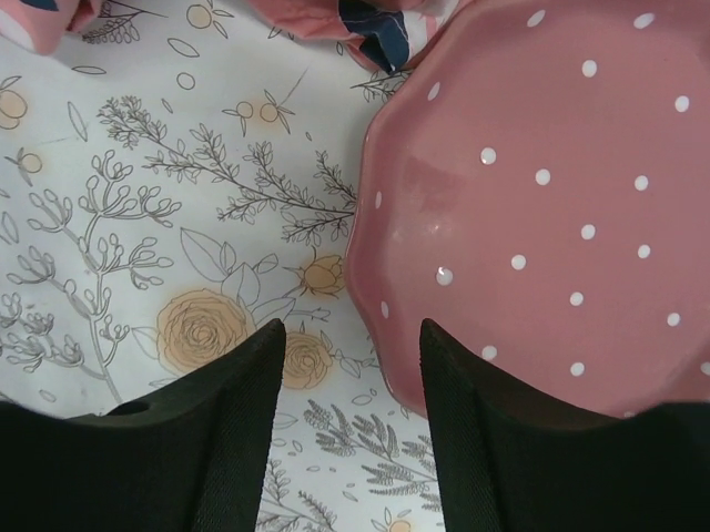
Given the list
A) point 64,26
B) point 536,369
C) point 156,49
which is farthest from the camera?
point 536,369

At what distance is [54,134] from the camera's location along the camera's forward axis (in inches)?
6.15

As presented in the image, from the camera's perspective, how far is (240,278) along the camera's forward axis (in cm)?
17.7

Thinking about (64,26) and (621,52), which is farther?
(621,52)

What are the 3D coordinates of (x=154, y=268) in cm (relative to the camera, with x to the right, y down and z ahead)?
(-7.9, -0.1, 17.1)

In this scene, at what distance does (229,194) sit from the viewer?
0.169m

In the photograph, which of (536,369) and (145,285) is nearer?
(145,285)

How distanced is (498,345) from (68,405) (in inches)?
7.17

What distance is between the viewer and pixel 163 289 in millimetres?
173

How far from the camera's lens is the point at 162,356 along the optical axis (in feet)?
0.587

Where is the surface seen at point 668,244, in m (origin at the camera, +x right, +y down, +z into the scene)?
(0.136, -0.012, 0.188)

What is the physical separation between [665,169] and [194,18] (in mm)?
194

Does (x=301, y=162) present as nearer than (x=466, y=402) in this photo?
No

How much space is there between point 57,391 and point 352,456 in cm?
12.8

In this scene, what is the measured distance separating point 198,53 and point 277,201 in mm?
60

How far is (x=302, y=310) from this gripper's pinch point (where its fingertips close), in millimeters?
40

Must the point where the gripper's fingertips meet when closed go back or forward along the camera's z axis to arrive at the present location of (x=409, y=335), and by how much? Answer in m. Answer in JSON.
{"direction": "forward", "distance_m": 0.031}

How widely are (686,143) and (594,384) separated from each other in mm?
110

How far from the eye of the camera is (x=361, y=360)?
191 millimetres

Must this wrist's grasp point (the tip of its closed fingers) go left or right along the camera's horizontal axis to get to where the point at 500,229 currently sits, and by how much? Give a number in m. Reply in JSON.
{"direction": "right", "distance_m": 0.060}

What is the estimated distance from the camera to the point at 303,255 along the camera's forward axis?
17.8 cm

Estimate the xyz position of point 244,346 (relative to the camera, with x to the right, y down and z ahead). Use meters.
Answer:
(-0.028, 0.019, 0.112)

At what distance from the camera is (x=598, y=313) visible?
0.191m

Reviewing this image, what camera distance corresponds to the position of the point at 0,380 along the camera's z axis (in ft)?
0.564

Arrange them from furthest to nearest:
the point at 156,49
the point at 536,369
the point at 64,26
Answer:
1. the point at 536,369
2. the point at 156,49
3. the point at 64,26

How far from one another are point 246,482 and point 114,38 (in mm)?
154

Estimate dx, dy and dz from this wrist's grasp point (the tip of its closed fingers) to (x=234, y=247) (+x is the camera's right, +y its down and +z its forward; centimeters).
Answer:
(-4.7, -2.8, 2.4)
